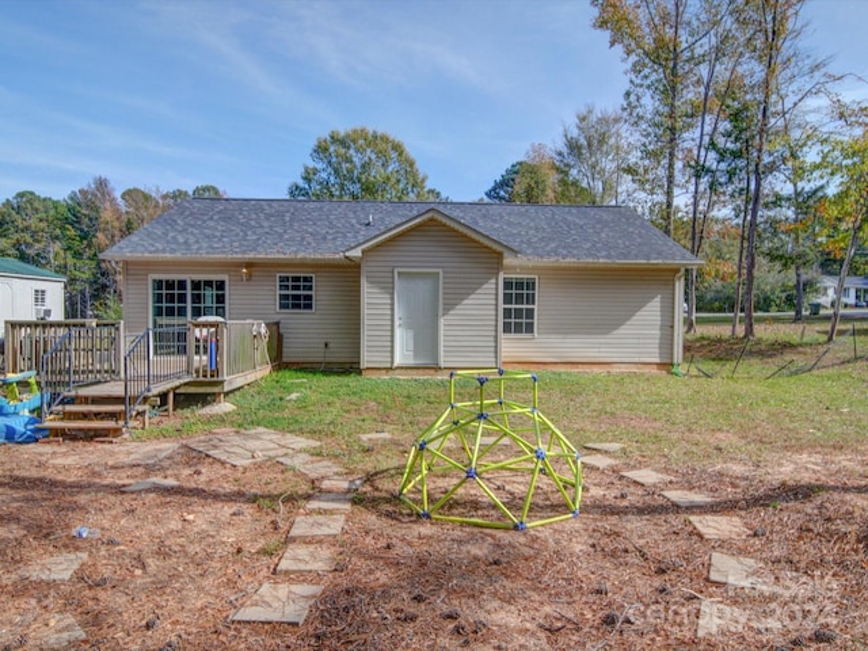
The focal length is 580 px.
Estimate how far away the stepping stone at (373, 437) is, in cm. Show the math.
Opposite edges: (358, 437), (392, 435)
Real span ≈ 38.9 cm
Apparent span = sqrt((392 - 358)^2 + (437 - 435)^2) = 34 px
Distance = focal length * real span / apparent span = 580 * 38.9 / 34 = 663.6 cm
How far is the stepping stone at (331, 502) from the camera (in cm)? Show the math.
Opposite edges: (307, 502), (351, 502)
Real span ≈ 33.6 cm
Apparent span = 351 - 307 = 44 px
Distance = focal length * real span / apparent span = 580 * 33.6 / 44 = 442.9 cm
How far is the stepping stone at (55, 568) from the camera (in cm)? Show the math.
Opposite edges: (23, 573), (87, 558)
Real span ≈ 37.3 cm
Apparent span = sqrt((87 - 23)^2 + (573 - 558)^2) = 66 px
Distance = focal length * real span / apparent span = 580 * 37.3 / 66 = 327.8 cm
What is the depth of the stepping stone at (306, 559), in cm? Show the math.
Opposite edges: (277, 563), (335, 562)
Real span ≈ 34.1 cm
Apparent span = sqrt((335 - 277)^2 + (563 - 562)^2) = 58 px
Distance = focal length * real span / apparent span = 580 * 34.1 / 58 = 341.0 cm
